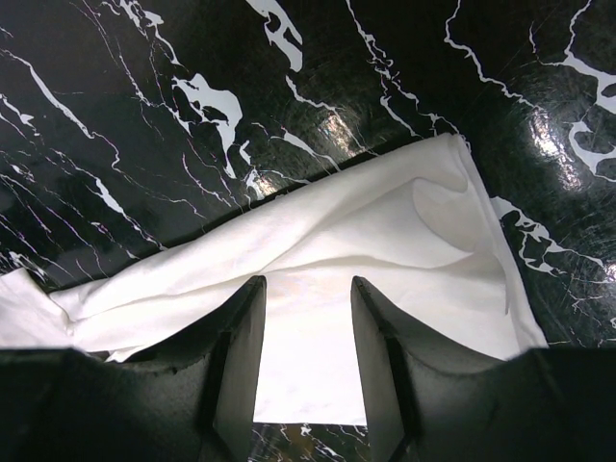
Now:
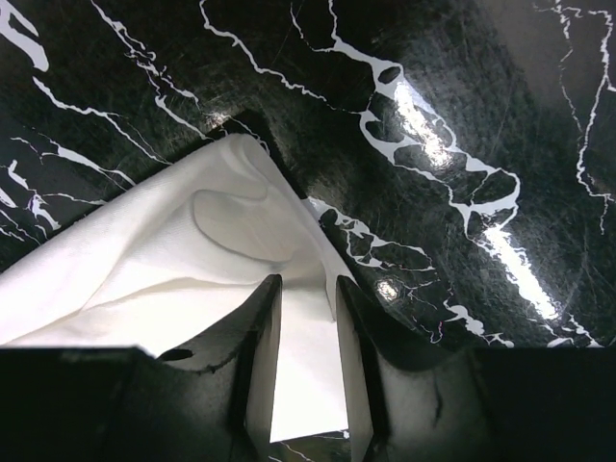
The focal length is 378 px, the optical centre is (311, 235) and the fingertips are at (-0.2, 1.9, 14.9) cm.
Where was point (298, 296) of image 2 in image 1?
[474, 286]
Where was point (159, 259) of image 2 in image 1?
[349, 235]
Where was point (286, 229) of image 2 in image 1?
[473, 222]
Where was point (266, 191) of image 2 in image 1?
[466, 185]
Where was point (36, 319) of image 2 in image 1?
[223, 273]
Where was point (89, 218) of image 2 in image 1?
[295, 193]
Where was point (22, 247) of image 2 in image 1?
[228, 212]
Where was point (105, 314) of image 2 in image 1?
[284, 278]
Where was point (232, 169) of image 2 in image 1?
[442, 163]
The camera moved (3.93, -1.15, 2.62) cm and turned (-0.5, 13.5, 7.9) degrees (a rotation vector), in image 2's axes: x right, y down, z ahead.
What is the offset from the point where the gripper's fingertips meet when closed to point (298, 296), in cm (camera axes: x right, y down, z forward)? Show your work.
Same point in image 1: (474, 286)
Lens distortion: small
Without the rotation = (474, 286) rotated by (0.5, -13.5, -7.9) degrees = (381, 264)
Parallax in x = 381 − 298 = 83 px
Pixels from centre = 381 − 311 = 70 px
Depth = (focal length × move right − pixels from centre × move ahead) ÷ parallax = (378 × 3.93 − 70 × 2.62) ÷ 83 = (1485.54 − 183.4) ÷ 83 = 1302.14 ÷ 83 = 15.7 cm
Right of the camera = (x − centre x) × depth ÷ focal length = (298 − 311) × 15.7 ÷ 378 = -0.5 cm
Down from the camera = (y − centre y) × depth ÷ focal length = (296 − 235) × 15.7 ÷ 378 = 2.5 cm
Offset = (right, down, depth) − fingertips = (-0.5, 2.5, 15.7) − (-0.2, 1.9, 14.9) = (-0.3, 0.6, 0.8) cm
If I closed now, would that point be between the fingertips? maybe
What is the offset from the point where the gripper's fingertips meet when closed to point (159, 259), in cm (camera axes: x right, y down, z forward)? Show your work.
Same point in image 1: (349, 235)
Lens distortion: small
Without the rotation = (349, 235) rotated by (0.5, -13.5, -7.9) degrees = (259, 233)
Parallax in x = 259 − 159 = 100 px
Pixels from centre = 259 − 311 = -52 px
Depth = (focal length × move right − pixels from centre × move ahead) ÷ parallax = (378 × 3.93 − (-52) × 2.62) ÷ 100 = (1485.54 − (-136.24)) ÷ 100 = 1621.78 ÷ 100 = 16.2 cm
Right of the camera = (x − centre x) × depth ÷ focal length = (159 − 311) × 16.2 ÷ 378 = -6.5 cm
Down from the camera = (y − centre y) × depth ÷ focal length = (259 − 235) × 16.2 ÷ 378 = 1.0 cm
Offset = (right, down, depth) − fingertips = (-6.5, 1.0, 16.2) − (-0.2, 1.9, 14.9) = (-6.3, -0.9, 1.3) cm
If I closed now, would that point be between the fingertips? no
